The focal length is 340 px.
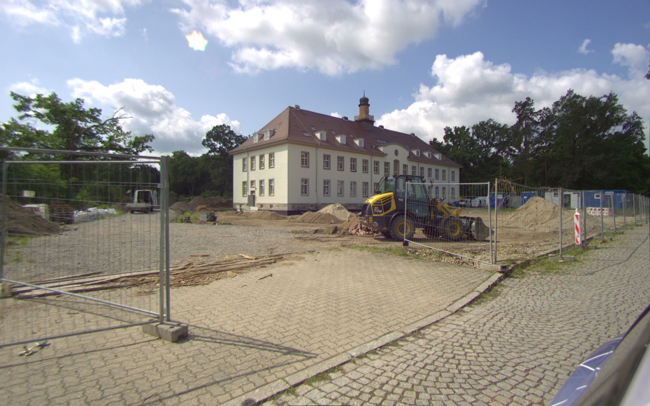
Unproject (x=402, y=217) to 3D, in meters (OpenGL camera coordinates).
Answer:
(3.12, -0.66, -12.80)

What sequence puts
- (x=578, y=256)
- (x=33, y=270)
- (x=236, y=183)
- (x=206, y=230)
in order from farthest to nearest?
1. (x=236, y=183)
2. (x=206, y=230)
3. (x=578, y=256)
4. (x=33, y=270)

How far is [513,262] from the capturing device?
8.10m

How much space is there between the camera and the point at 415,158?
66.1 m

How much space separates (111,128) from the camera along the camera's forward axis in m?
49.3

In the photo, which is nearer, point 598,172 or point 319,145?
point 319,145

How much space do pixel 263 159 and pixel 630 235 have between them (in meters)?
43.2

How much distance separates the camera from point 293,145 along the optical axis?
46.8 m

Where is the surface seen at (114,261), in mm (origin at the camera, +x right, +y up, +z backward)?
(-4779, -1400, -7802)

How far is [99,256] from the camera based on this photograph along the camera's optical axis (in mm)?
8744

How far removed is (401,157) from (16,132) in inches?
2306

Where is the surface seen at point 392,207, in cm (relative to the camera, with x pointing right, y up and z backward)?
(275, -31, -1293)

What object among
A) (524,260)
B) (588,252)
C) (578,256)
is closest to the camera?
(524,260)

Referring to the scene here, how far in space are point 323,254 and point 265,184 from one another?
139ft

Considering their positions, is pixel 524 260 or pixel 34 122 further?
pixel 34 122

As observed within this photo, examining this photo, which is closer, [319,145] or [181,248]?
[181,248]

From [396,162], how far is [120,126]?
150ft

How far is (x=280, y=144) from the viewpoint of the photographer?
155 ft

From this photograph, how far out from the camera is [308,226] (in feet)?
89.1

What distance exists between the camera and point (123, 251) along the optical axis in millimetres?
9471

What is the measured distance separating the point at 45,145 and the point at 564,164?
90499mm

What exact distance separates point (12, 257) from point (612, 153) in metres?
82.4

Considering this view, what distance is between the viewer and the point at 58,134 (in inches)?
1962
